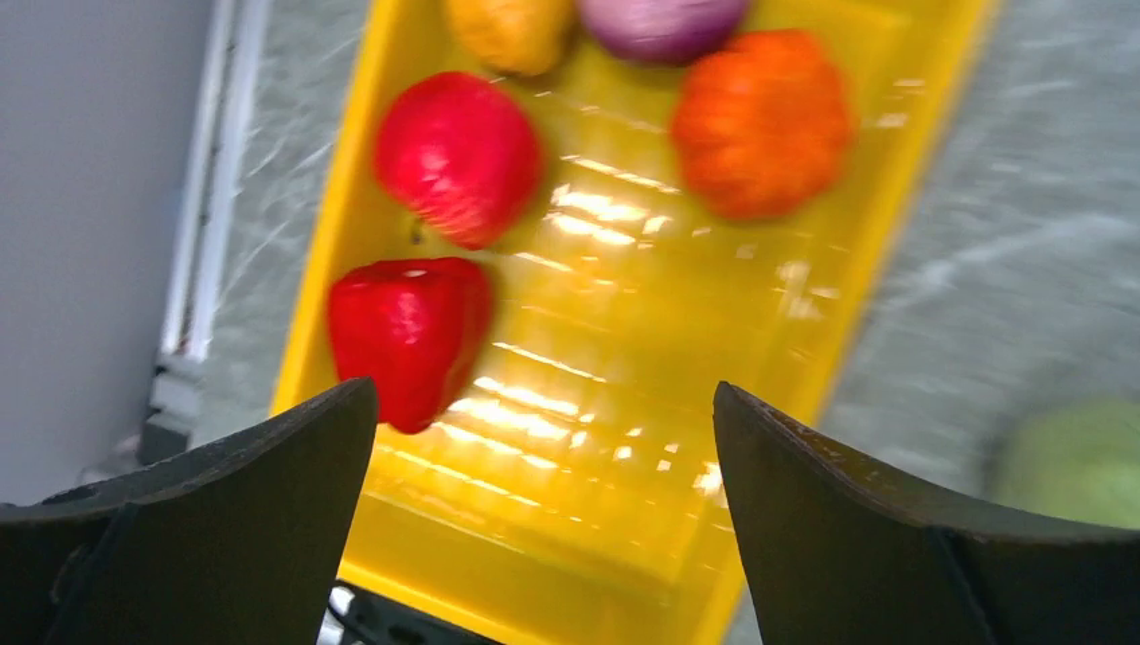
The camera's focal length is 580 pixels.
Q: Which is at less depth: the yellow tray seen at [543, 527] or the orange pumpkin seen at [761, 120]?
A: The orange pumpkin
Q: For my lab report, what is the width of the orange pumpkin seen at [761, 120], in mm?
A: Approx. 72 millimetres
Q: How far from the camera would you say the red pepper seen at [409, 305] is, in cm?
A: Approx. 26.4 centimetres
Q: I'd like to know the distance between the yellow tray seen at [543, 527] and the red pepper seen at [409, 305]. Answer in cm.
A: Approx. 16.2 centimetres
